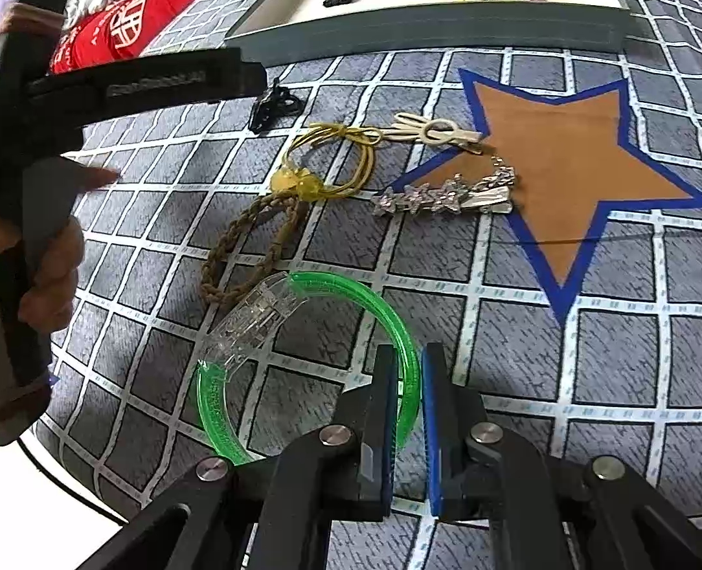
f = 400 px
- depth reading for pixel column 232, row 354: 135 millimetres.
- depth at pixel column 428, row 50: 228 millimetres.
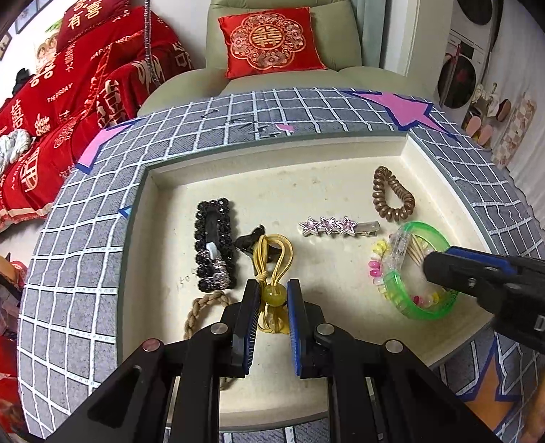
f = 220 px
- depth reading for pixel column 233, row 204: 191 millimetres.
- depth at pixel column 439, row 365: 101 millimetres.
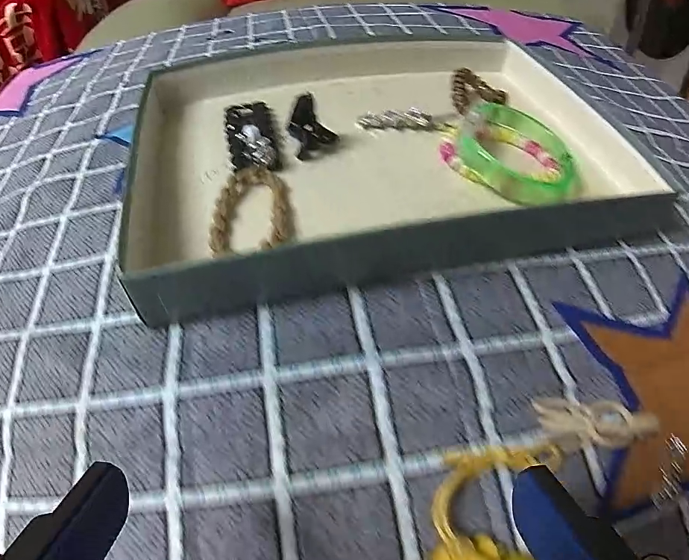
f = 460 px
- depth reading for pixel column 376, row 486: 143 millimetres.
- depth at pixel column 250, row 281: 177 millimetres.
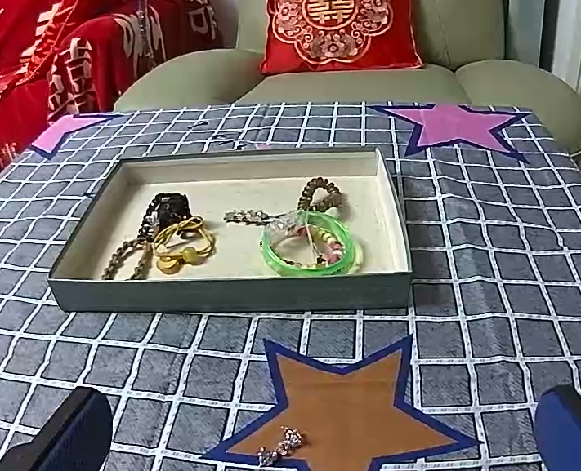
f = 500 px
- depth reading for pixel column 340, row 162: 532 millimetres.
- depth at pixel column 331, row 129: 649 millimetres.
